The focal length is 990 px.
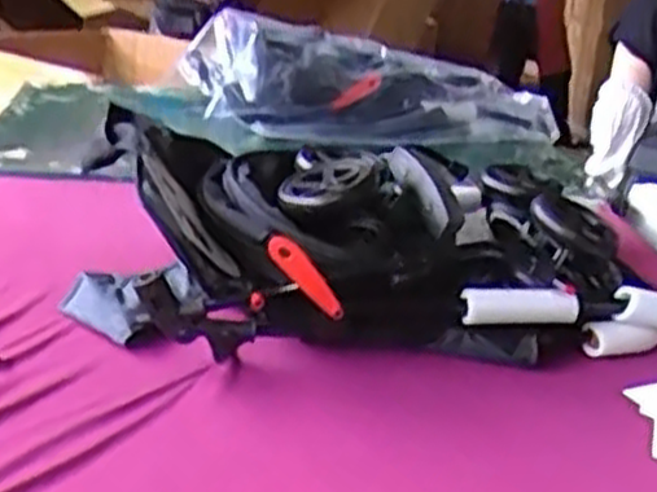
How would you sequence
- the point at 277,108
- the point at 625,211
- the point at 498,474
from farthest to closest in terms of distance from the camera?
the point at 277,108 > the point at 625,211 > the point at 498,474

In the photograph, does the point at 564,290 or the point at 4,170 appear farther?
the point at 4,170

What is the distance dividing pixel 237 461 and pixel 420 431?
0.20 m

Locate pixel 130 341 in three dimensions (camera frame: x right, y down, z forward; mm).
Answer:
(-210, 102, 1074)

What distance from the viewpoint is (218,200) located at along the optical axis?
105.9 cm

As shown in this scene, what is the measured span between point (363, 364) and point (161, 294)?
0.751ft

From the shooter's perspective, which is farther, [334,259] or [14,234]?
[14,234]

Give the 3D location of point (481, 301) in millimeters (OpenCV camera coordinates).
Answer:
(163, 59, 1051)

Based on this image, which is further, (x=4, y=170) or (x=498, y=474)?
(x=4, y=170)

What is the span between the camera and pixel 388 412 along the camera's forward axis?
106.3 cm

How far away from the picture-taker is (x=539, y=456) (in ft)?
3.33

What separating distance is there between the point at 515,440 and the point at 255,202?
1.214 ft

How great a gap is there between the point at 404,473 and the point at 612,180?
1.489 feet

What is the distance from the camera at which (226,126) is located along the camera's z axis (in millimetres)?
1489

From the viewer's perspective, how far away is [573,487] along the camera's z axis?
3.227 feet

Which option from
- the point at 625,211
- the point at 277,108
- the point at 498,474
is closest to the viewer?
the point at 498,474

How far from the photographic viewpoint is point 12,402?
1.02 metres

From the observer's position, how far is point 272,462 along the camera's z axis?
3.322 feet

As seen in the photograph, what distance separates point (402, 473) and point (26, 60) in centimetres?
116.7

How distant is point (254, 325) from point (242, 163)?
0.17 meters

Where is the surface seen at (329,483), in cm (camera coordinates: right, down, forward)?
(0.1, 24.3, 101.3)

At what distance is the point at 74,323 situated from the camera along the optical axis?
1101 mm

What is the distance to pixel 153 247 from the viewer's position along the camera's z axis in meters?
1.24
